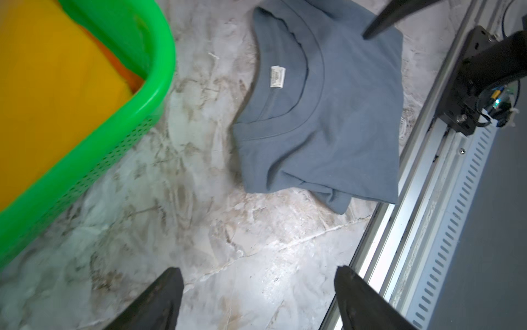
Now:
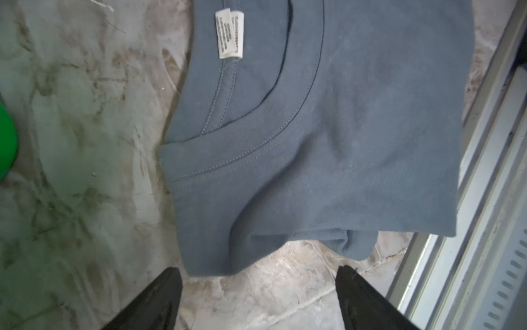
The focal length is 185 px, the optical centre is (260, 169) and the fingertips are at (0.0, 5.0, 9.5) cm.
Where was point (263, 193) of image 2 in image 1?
[287, 155]
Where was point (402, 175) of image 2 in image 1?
[364, 162]
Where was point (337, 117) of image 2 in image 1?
[328, 123]
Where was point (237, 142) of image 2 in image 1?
[275, 128]
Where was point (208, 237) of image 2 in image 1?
[257, 170]
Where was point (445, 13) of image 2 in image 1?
[389, 83]
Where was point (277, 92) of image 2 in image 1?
[297, 107]
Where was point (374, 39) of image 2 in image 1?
[350, 89]
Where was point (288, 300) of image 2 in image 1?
[293, 234]
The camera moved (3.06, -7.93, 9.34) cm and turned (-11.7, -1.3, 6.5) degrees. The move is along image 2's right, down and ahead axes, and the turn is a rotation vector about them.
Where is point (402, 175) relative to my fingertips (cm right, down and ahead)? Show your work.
Match in image 1: (364, 162)
Lens distortion: small
Corrected for the turn = (364, 162) rotated by (11.7, 1.3, -6.5) degrees = (370, 110)
Parallax in y = 110 - 175 = -65 px
Pixels from centre = 110 - 169 = -59 px
Depth = (focal length · move down - pixels from centre · move ahead) / parallax = (185 · (-7.93) - (-59) · 9.34) / (-65) = (-1467.05 - (-551.06)) / (-65) = -915.99 / (-65) = 14.1 cm
Right of the camera = (x - centre x) · depth / focal length = (402 - 260) · 14.1 / 185 = 10.8 cm
Down from the camera = (y - centre y) · depth / focal length = (175 - 169) · 14.1 / 185 = 0.5 cm
Offset = (right, down, depth) - fingertips = (10.8, 0.5, 14.1) - (0.0, 5.0, 9.5) = (10.8, -4.5, 4.6) cm
If I closed now, would that point be between the fingertips? no
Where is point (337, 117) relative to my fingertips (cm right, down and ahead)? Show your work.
Match in image 1: (328, 123)
Lens distortion: small
Corrected for the turn = (328, 123) rotated by (11.7, 1.3, -6.5) degrees = (330, 71)
Parallax in y = 71 - 117 = -46 px
Pixels from centre = 71 - 169 = -98 px
Depth = (focal length · move down - pixels from centre · move ahead) / parallax = (185 · (-7.93) - (-98) · 9.34) / (-46) = (-1467.05 - (-915.32)) / (-46) = -551.73 / (-46) = 12.0 cm
Right of the camera ≈ 5.0 cm
Down from the camera ≈ -3.2 cm
Offset = (right, down, depth) - fingertips = (5.0, -3.2, 12.0) - (0.0, 5.0, 9.5) = (5.0, -8.2, 2.5) cm
If I closed now, would that point be between the fingertips? no
